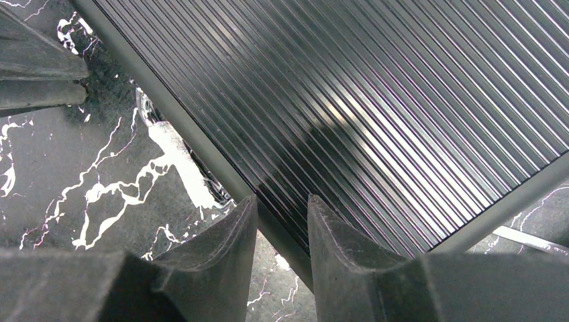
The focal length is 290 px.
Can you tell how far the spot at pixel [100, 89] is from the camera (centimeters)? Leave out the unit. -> 23.8
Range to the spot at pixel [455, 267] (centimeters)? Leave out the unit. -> 3.4
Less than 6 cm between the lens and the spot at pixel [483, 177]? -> No
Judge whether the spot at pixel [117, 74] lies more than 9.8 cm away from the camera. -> Yes
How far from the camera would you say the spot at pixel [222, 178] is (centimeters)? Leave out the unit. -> 16.1
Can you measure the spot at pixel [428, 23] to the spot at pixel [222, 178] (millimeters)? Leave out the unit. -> 130
